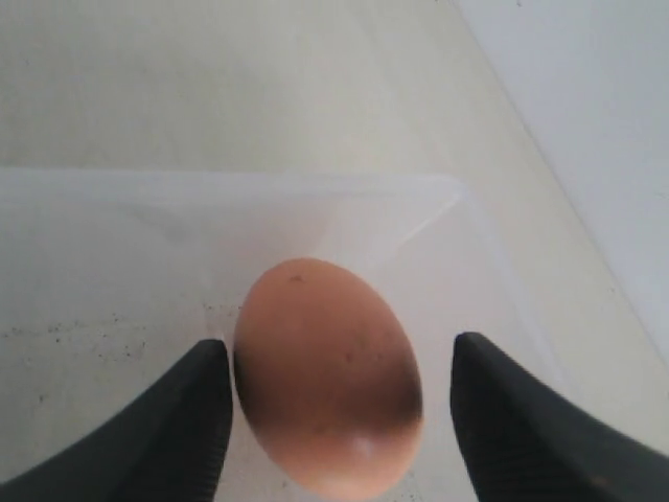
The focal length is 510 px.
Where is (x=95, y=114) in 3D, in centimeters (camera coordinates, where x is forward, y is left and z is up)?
(15.5, 7.1, 3.5)

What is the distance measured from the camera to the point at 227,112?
7.27 inches

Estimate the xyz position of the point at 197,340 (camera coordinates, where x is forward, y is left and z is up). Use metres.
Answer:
(0.139, 0.037, -0.030)

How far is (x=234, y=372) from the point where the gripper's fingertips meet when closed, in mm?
25

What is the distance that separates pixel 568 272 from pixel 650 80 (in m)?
0.10

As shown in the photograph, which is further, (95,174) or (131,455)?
(95,174)

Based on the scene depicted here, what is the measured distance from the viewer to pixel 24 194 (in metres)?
0.13

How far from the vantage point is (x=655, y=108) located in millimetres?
255

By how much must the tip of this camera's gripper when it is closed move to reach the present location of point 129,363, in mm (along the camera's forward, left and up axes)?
(7, 52, 1)

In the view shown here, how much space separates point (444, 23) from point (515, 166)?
10.3 centimetres

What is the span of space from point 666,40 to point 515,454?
0.24 metres

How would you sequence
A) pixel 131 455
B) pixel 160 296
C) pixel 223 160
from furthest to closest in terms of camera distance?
pixel 223 160 > pixel 160 296 > pixel 131 455

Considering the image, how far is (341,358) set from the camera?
0.354 ft

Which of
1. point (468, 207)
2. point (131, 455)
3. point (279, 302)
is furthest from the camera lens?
point (468, 207)

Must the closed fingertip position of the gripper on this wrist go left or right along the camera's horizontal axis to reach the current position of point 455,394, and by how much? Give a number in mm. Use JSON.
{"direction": "right", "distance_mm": 26}

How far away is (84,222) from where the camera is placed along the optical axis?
138 millimetres

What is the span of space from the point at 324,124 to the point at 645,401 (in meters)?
0.20

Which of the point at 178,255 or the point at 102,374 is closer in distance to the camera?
the point at 102,374

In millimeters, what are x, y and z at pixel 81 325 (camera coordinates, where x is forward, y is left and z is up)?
(126, 61, -23)

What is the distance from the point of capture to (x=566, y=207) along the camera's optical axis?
0.958 feet

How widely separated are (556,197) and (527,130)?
4.6 centimetres

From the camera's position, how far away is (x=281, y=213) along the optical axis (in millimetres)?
176

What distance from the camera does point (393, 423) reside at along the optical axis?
10.8cm

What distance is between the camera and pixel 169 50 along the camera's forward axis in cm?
18.4

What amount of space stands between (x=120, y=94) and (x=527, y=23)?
0.783 feet

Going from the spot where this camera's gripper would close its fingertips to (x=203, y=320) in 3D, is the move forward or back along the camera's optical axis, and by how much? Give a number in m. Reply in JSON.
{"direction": "forward", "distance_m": 0.023}
